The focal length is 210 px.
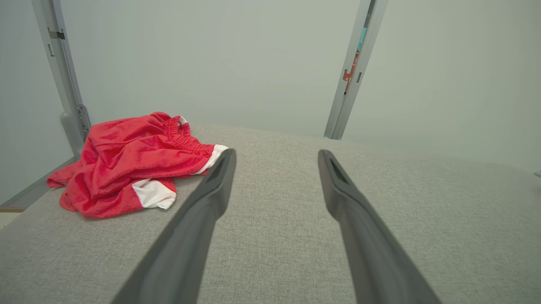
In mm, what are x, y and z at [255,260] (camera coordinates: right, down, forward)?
(-15, 118, 210)

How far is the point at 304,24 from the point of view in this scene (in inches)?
25.21

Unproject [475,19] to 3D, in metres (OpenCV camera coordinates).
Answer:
(0.643, -0.395, 0.606)

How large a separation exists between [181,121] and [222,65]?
356 mm

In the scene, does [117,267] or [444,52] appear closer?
[117,267]

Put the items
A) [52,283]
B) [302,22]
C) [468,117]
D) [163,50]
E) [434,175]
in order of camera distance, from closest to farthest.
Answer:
[52,283] → [434,175] → [302,22] → [163,50] → [468,117]

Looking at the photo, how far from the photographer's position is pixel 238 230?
9.25 inches

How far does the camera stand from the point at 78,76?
73.7cm

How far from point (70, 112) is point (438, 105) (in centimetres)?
131.5

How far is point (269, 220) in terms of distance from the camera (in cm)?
25.2

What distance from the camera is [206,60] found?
70.1 cm

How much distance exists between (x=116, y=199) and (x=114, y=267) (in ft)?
0.257

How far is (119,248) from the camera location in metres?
0.202

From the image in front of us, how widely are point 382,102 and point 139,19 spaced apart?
2.860ft

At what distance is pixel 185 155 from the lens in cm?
29.8

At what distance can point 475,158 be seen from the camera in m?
0.829

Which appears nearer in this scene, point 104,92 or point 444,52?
point 444,52

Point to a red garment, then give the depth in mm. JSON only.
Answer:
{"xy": [127, 169], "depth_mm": 241}
